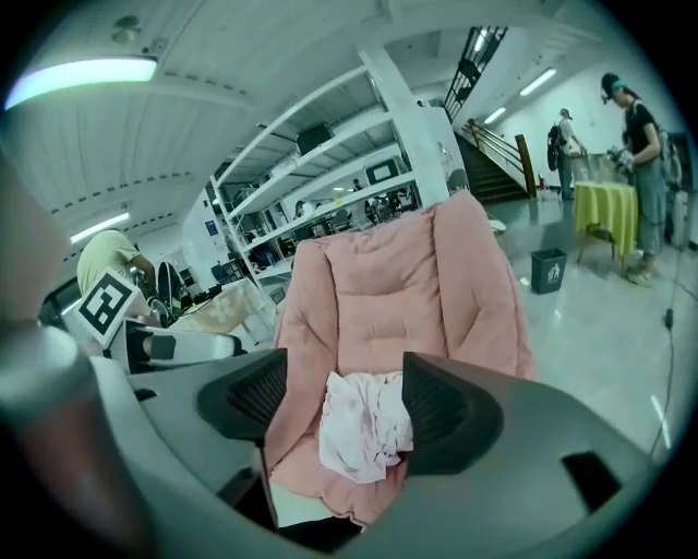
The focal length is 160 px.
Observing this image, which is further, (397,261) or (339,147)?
(339,147)

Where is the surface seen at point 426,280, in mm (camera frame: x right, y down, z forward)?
(219, 16, 427)

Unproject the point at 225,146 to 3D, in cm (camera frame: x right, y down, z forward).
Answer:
(-179.8, -187.3, 171.2)

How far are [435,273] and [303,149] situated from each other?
4.121 feet

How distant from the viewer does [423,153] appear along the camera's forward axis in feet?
3.33

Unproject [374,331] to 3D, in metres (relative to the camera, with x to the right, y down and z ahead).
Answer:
(0.085, 0.179, 0.497)

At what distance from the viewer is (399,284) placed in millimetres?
471

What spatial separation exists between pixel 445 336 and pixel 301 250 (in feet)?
1.77

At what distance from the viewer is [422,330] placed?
0.41 meters

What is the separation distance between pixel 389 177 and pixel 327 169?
0.78 meters

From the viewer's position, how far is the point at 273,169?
174.3cm

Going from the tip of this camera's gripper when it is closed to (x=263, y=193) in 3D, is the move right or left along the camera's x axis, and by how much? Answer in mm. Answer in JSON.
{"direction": "left", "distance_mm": 782}

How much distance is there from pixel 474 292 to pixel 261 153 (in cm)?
194.0

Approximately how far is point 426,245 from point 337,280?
12.01 inches

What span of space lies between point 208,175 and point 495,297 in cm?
378.1

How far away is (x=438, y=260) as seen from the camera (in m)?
0.40

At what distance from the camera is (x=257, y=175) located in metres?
1.75

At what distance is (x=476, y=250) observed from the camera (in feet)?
0.98

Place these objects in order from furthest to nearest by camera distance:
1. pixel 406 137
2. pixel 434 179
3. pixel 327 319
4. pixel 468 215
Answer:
pixel 434 179
pixel 406 137
pixel 327 319
pixel 468 215

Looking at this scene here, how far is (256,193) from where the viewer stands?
1301 millimetres

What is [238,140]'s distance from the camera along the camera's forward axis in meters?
1.67

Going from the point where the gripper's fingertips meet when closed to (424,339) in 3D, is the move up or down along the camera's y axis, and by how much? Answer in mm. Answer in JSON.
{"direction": "down", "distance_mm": 121}

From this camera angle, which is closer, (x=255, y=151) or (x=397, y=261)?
(x=397, y=261)

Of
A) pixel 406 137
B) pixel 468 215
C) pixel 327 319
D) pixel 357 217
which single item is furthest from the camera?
pixel 357 217

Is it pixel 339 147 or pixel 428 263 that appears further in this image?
pixel 339 147

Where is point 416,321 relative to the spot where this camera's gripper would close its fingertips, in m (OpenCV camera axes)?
(0.197, 0.078, 0.321)

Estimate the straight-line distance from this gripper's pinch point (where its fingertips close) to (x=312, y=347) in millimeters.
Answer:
419
